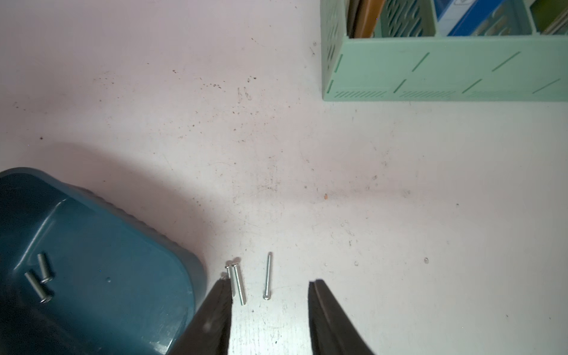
Is the spot at column 480, row 62 nearer to the point the photo was taken from than the spot at column 480, row 203? -> yep
What is the distance between the camera and the spot at column 147, row 195? Roughly is fine. -> It's roughly 24 cm from the lens.
is the spot at column 266, row 149 closer than 60 cm to the camera -> yep
Tell me the distance between the camera and the spot at column 491, row 93. Roughly is fine. -> It's roughly 26 cm from the lens.
How much distance separates the camera from the spot at column 129, row 46? Roughly is fine. -> The depth is 29 cm.
I want to know how far the spot at column 480, row 203 is from the spot at column 311, row 135. Roughly is fine. -> I'd say 21 cm.
